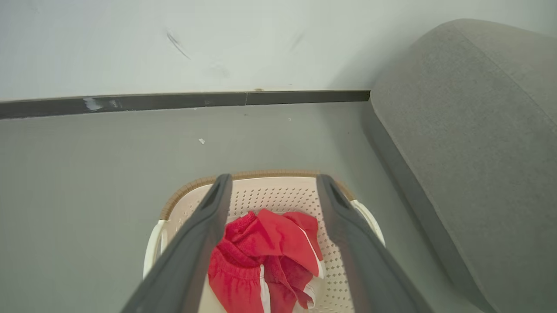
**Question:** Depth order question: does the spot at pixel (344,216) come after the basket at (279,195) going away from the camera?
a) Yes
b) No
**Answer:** b

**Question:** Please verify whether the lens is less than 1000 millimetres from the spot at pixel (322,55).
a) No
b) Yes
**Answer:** b

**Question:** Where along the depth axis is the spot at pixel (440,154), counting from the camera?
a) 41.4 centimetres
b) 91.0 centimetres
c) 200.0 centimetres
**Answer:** a

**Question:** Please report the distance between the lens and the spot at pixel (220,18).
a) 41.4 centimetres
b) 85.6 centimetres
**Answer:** a

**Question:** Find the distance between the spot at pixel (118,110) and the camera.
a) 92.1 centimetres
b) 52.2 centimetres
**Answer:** b

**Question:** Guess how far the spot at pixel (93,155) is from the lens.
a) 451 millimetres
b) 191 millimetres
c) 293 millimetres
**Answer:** a

